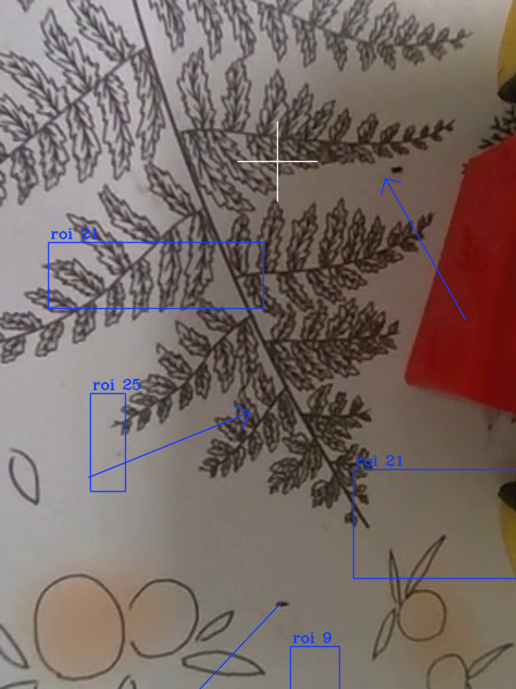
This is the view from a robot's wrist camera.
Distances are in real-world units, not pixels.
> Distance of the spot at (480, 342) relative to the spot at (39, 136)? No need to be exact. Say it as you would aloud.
six centimetres
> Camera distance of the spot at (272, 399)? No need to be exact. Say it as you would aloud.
nine centimetres
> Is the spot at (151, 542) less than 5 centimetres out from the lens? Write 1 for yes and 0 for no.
0
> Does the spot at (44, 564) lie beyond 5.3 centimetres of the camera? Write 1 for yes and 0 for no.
1
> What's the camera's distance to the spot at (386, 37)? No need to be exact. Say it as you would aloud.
nine centimetres
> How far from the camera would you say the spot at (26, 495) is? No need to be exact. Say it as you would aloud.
nine centimetres
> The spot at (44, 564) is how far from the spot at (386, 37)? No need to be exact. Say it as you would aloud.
eight centimetres
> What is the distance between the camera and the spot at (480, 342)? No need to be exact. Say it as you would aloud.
eight centimetres
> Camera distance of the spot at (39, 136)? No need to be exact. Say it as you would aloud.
nine centimetres
